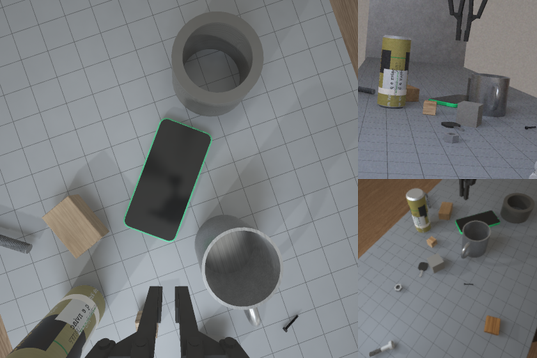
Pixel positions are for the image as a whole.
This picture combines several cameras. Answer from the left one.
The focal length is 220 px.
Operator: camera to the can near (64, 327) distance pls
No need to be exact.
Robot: 20 centimetres.
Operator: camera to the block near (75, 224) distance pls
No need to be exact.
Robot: 25 centimetres.
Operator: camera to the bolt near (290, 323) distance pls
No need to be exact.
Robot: 28 centimetres.
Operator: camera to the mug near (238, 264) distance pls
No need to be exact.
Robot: 28 centimetres.
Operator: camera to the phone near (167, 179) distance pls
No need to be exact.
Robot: 27 centimetres.
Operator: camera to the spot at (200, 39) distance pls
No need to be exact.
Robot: 26 centimetres.
